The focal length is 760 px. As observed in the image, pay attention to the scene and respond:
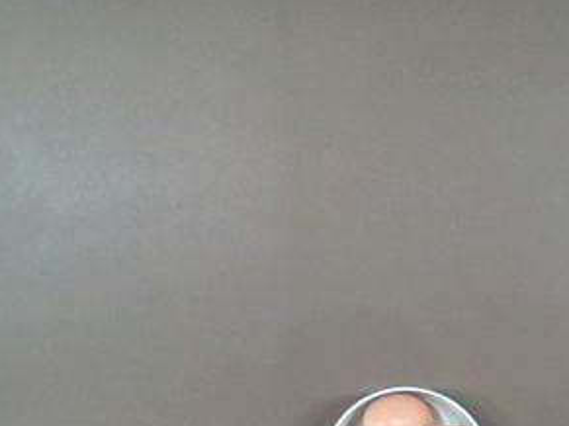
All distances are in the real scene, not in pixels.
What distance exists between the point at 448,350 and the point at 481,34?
23.7cm

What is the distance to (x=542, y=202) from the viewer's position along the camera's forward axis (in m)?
0.554

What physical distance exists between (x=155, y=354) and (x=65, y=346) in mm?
70

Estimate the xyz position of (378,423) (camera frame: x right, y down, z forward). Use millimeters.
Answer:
(66, 147, 516)

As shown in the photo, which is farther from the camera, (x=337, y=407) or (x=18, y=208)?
(x=18, y=208)

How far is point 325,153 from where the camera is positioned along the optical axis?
0.577m

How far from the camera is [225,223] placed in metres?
0.584

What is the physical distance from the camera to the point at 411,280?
56.3cm

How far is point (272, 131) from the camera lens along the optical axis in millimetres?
583

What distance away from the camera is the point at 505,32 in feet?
1.855

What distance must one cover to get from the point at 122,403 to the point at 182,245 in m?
0.132

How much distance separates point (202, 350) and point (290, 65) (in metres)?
0.225

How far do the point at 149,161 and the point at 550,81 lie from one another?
1.002 ft

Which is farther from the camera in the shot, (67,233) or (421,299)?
(67,233)

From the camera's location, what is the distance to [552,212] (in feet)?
1.814

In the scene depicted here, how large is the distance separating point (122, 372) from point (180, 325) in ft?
0.193

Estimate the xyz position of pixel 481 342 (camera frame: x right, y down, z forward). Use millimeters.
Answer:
(149, 97, 553)

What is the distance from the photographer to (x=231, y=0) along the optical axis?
1.944 feet

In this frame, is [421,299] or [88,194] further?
[88,194]

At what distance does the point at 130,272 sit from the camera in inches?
23.25

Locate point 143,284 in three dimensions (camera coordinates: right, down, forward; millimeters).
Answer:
(-106, 55, 589)
